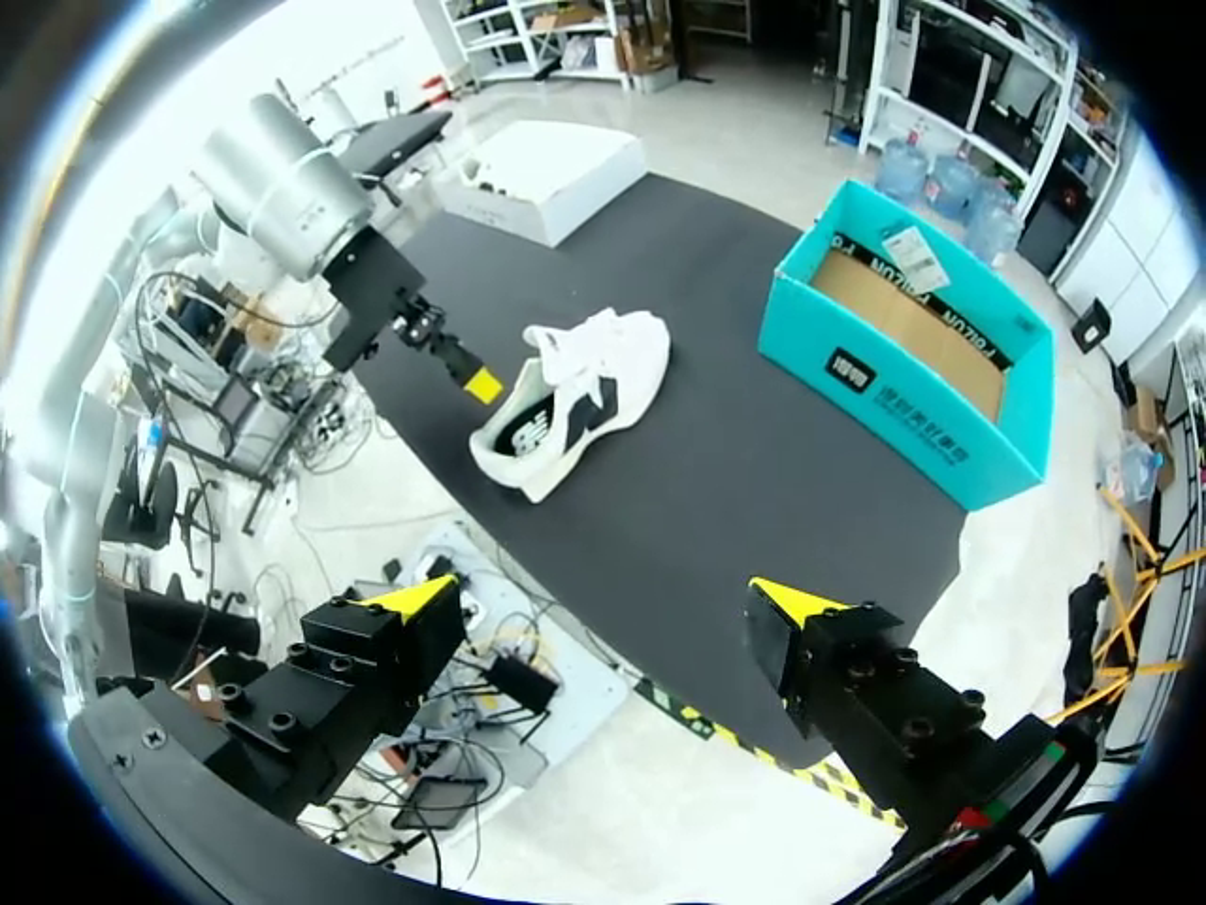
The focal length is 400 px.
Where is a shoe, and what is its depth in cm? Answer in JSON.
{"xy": [592, 381], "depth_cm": 44.3}
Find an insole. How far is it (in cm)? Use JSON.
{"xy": [530, 428], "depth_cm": 47.6}
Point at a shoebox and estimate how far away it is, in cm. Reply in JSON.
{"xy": [886, 315], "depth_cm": 49.0}
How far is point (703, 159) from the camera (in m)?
1.874
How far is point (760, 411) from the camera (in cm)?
48.3
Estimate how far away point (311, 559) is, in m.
1.388
